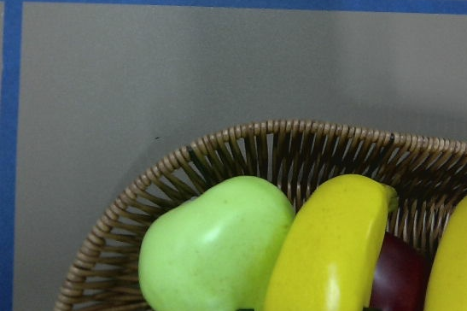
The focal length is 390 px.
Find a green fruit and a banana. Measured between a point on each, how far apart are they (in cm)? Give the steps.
Green fruit: pixel (209, 252), depth ≈ 16.2 cm
Banana: pixel (321, 278), depth ≈ 14.1 cm
Offset across the image ≈ 4.4 cm
Depth offset = 16.2 − 14.1 = 2.1 cm
Total distance = √(offset across the image² + depth offset²) = √(4.4² + 2.1²) = 4.9 cm
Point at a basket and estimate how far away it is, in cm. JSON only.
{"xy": [431, 172], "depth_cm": 22.3}
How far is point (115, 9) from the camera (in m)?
0.233
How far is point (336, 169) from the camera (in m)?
0.225
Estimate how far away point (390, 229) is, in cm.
23.8
